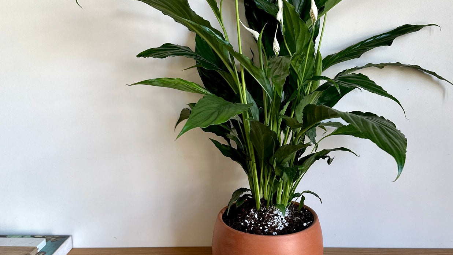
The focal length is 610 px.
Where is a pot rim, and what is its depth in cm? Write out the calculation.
Pixel: (268, 236)
Endpoints: (223, 226), (318, 224)
Size in the image = sqrt((318 - 223)**2 + (226 - 224)**2) = 95 px
Actual size ~ 15.2 cm
Distance = focal length * actual size / size in the image = 610 * 15.2 / 95 = 97.6 cm
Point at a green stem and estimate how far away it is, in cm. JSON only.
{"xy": [244, 98], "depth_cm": 95.2}
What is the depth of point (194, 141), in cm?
113.3
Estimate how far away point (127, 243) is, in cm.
116.3
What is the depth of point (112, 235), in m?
1.163
